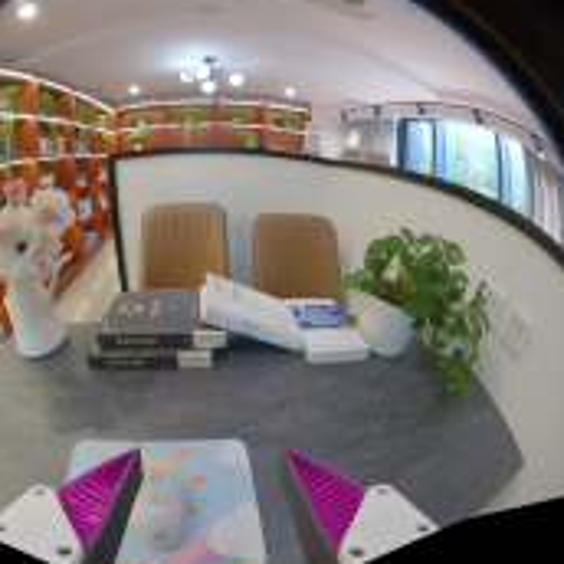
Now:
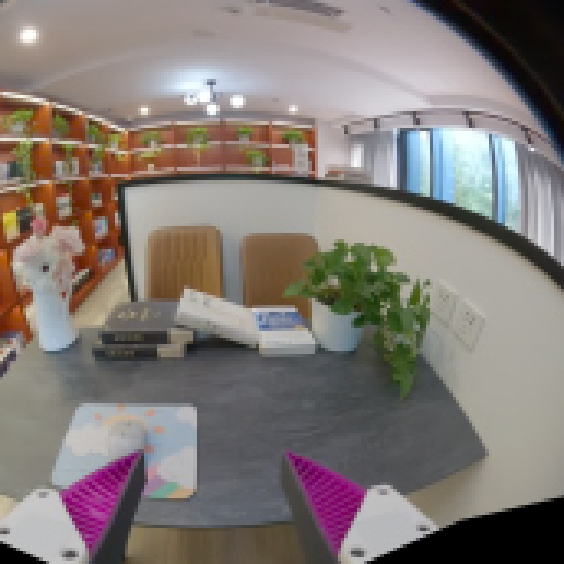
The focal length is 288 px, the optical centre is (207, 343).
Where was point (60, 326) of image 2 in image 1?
[42, 325]
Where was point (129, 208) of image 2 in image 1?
[121, 183]
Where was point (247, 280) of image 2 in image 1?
[259, 265]
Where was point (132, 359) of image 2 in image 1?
[142, 369]
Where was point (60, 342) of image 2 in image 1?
[43, 346]
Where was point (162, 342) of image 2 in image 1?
[183, 347]
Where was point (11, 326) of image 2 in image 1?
out of view
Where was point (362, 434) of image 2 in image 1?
[432, 458]
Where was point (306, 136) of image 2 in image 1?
[301, 119]
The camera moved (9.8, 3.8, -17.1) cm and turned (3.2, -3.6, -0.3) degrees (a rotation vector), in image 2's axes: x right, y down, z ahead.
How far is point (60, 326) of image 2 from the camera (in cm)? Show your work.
Match in image 1: (42, 325)
Lens distortion: too large to triangulate
Depth by eye ≈ 72.5 cm
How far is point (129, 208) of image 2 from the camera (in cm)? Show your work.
Match in image 1: (121, 183)
Lens distortion: too large to triangulate
Depth by eye ≈ 149.6 cm
